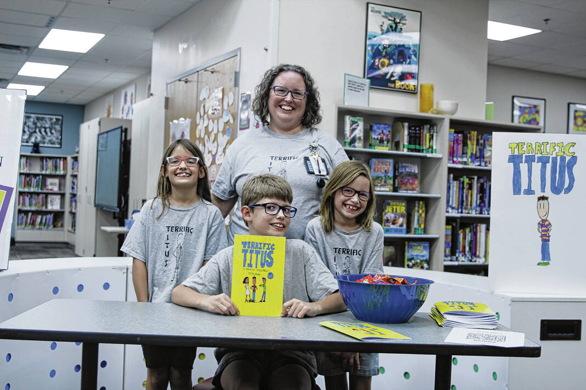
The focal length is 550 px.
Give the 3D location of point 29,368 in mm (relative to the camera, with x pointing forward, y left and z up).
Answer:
(2213, 1057, -700)

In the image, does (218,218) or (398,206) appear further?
(398,206)

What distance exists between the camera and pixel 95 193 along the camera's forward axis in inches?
315

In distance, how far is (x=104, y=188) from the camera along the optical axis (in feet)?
25.0

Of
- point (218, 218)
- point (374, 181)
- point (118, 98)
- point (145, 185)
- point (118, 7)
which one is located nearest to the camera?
point (218, 218)

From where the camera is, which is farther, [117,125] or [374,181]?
[117,125]

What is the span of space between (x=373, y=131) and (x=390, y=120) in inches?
10.5

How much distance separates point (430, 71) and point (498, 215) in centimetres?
258

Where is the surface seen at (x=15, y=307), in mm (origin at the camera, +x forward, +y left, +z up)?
(2131, 1073, -436)

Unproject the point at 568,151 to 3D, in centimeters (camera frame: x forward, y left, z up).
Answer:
(214, -107, 17)

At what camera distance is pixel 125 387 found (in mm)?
2428

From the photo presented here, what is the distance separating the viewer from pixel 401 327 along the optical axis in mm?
1479

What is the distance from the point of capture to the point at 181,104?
5.48 metres

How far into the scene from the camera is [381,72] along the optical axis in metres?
4.27

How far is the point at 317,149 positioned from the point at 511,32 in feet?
15.6

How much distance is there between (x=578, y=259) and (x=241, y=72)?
2.91m

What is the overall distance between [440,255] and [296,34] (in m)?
1.95

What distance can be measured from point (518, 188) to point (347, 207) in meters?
0.75

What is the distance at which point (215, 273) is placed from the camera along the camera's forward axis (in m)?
1.70

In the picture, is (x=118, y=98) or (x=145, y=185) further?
(x=118, y=98)

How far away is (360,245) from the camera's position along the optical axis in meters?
1.88

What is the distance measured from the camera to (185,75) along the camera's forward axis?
5.44 metres

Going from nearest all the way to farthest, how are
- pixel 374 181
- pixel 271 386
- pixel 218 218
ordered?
pixel 271 386 < pixel 218 218 < pixel 374 181
